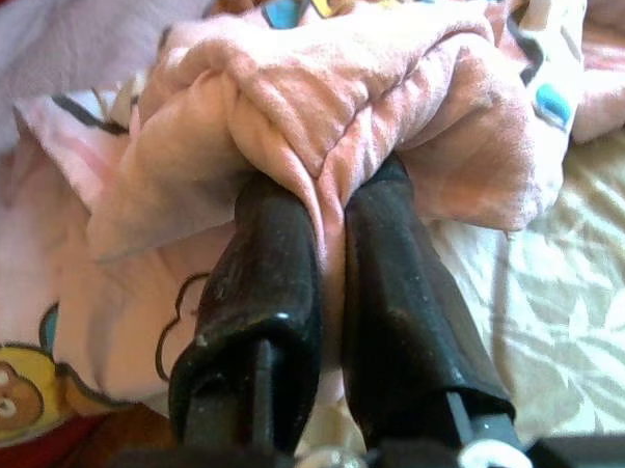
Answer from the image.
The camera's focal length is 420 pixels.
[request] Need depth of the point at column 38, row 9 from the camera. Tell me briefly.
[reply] Depth: 35.1 cm.
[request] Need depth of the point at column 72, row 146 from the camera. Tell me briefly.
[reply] Depth: 28.0 cm.
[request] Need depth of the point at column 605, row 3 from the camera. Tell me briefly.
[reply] Depth: 31.7 cm.
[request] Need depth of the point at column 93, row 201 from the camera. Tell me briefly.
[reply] Depth: 27.5 cm.
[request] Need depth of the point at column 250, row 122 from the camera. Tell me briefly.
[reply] Depth: 7.1 cm.
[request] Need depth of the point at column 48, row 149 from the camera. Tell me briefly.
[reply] Depth: 27.9 cm.
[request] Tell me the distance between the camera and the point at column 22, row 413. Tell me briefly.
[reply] 26.7 cm.
